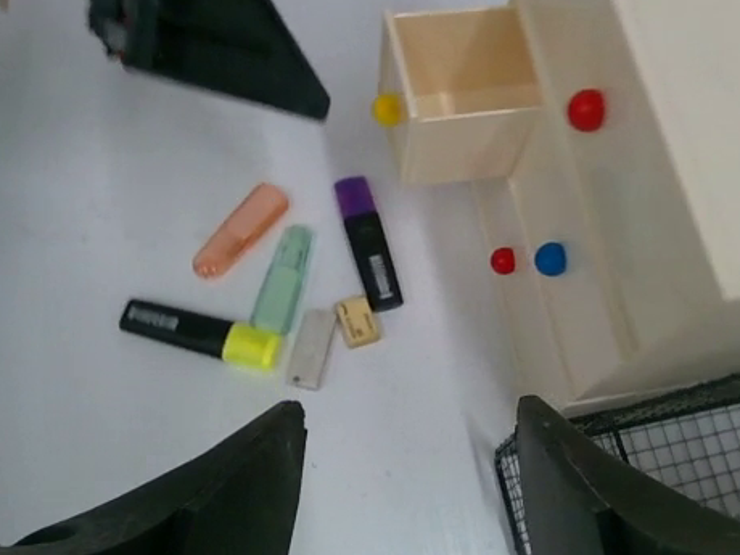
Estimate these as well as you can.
**Question:** To decrease the gap between the orange highlighter near (266,205) and the blue knob near (552,263) by moving only the orange highlighter near (266,205), do I sweep it left or right in the image?
**Answer:** Right.

**Question:** If the column index for the yellow cap near (248,346) were accidentally copied from the purple-capped black highlighter near (362,226), would it be too small or too large, with columns numbered left to right?
**Answer:** Too large.

**Question:** Which half of the picture (right or left) would you mask so that the yellow cap near (248,346) disappears?
**Answer:** Left.

**Question:** When shrinking the frame from the left edge only, which survives the crop longest, the blue knob near (552,263) or the purple-capped black highlighter near (362,226)?
**Answer:** The blue knob.

